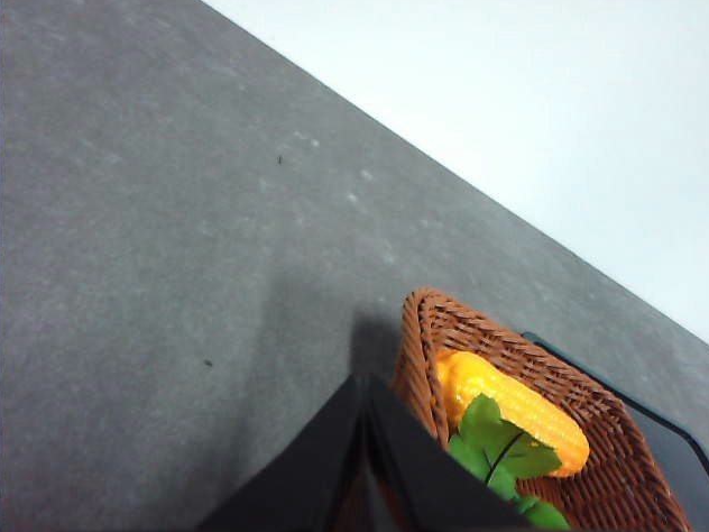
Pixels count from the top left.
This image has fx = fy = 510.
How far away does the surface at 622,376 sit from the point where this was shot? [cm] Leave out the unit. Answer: 59.1
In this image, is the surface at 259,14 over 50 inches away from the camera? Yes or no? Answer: No.
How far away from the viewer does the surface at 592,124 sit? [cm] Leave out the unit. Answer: 73.7
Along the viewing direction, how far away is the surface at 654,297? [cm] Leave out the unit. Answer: 93.6
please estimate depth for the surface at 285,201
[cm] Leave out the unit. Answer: 42.2
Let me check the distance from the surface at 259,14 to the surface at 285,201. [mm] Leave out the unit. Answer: 368
